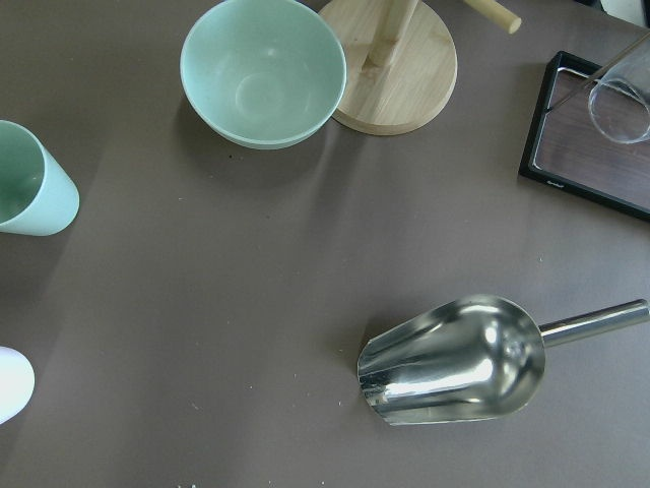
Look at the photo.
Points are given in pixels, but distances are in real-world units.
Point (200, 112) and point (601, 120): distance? 388 millimeters.
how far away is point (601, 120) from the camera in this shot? 469 millimeters.
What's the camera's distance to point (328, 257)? 419 millimeters.
